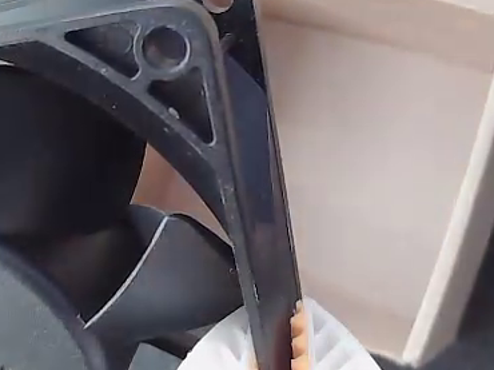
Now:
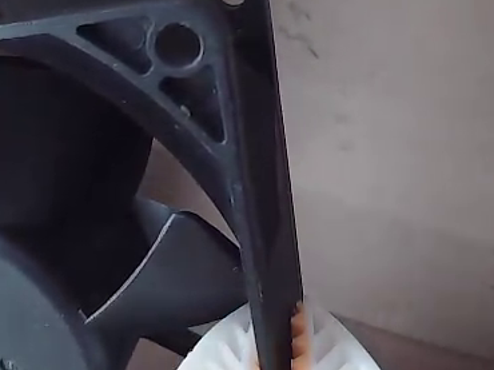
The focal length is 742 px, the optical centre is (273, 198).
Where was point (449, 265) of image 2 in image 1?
[416, 259]
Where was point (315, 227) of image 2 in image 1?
[334, 232]
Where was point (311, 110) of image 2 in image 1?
[342, 157]
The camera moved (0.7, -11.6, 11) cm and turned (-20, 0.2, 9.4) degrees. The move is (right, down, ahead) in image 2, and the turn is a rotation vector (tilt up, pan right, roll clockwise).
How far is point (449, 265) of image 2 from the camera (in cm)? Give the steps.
Match in image 1: (416, 259)
Lens distortion: too large to triangulate
Depth ≈ 20.7 cm
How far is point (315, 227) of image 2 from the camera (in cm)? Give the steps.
Match in image 1: (334, 232)
Lens distortion: small
Corrected for the turn = (334, 232) rotated by (20, -0.2, -9.4) degrees = (317, -44)
Shift in y = -44 - 227 = -271 px
Pixels from centre = -44 - 198 = -242 px
Depth = (focal length * move down - pixels from centre * move ahead) / shift = (742 * (-11.6) - (-242) * 11) / (-271) = (-8607.2 - (-2662)) / (-271) = -5945.2 / (-271) = 21.9 cm
